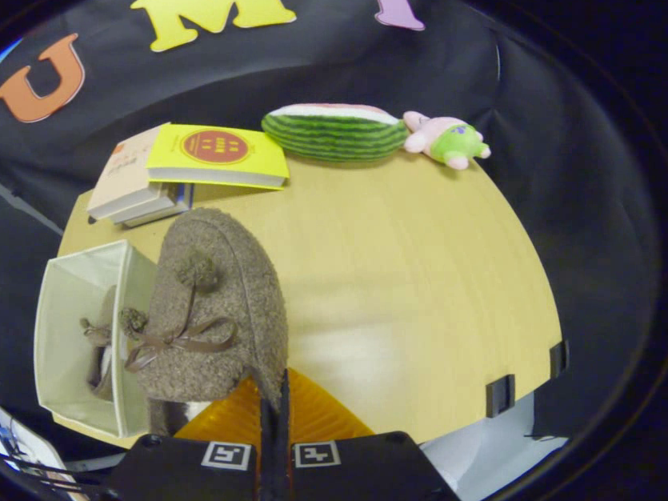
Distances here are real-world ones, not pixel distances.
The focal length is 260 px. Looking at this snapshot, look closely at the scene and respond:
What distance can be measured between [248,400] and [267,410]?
0.037 feet

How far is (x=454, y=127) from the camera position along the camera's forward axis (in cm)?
47.5

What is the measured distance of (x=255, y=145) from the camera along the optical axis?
0.500 m

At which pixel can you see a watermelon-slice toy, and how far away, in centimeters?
(334,131), 44.7 centimeters

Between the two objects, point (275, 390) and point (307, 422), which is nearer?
point (307, 422)

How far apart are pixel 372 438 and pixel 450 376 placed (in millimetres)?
327

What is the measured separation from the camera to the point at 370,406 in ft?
0.965

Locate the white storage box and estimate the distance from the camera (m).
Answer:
[74, 337], 0.240 m

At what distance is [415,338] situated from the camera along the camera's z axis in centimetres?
35.1

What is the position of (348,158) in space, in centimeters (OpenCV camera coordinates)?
(3.8, -21.4, 51.0)

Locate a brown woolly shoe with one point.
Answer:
(217, 304)

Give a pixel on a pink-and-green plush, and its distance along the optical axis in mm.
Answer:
(447, 140), 489 mm

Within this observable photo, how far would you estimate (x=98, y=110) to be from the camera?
1.235 feet

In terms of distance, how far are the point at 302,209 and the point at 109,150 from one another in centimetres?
62.4

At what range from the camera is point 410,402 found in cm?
29.6

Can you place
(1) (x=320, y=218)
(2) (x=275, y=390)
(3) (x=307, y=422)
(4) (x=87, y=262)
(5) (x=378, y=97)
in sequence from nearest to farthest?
1. (3) (x=307, y=422)
2. (2) (x=275, y=390)
3. (4) (x=87, y=262)
4. (1) (x=320, y=218)
5. (5) (x=378, y=97)

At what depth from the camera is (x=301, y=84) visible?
1.901 ft

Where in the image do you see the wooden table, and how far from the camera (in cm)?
(409, 298), 38.8 cm

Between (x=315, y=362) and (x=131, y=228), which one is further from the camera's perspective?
(x=131, y=228)

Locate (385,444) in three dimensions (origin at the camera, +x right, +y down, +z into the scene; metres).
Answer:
(0.022, 0.070, 0.062)

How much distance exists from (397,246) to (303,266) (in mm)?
164

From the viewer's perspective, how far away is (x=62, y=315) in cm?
22.8
